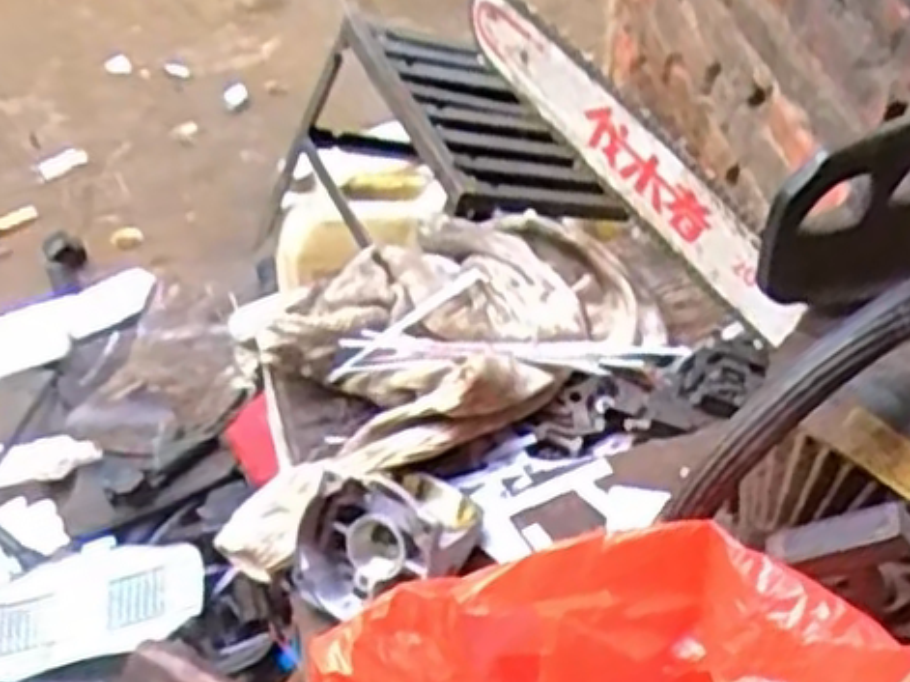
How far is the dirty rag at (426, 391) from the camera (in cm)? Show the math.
Opposite edges: (213, 542), (627, 277)
Physical size ≈ 33.9 cm
Size in pixels = √((627 − 213)² + (542 − 277)²) = 492 px
Focal length ≈ 1160 px
Depth = focal length × physical size ÷ size in pixels = 1160 × 33.9 ÷ 492 = 79.9 cm
